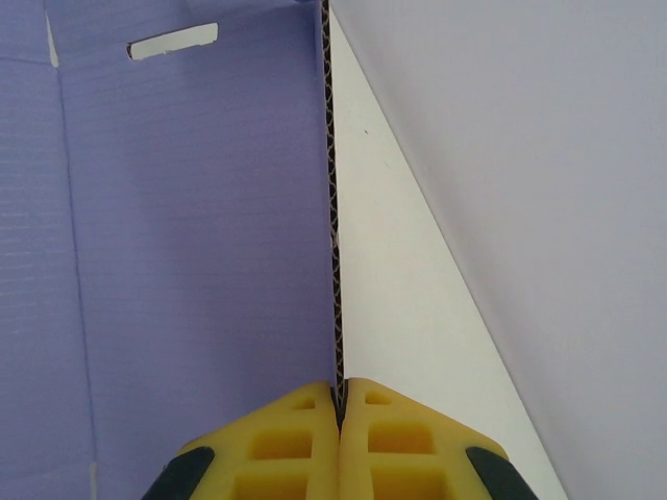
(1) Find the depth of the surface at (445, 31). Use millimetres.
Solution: 418 millimetres
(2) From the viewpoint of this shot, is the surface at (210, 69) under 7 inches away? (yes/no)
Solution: yes
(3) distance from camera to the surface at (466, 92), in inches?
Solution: 16.5 inches
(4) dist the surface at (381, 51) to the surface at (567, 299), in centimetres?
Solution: 33.9 centimetres
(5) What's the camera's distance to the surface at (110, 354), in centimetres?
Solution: 11.4 centimetres
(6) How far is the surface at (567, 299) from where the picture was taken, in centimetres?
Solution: 39.9 centimetres
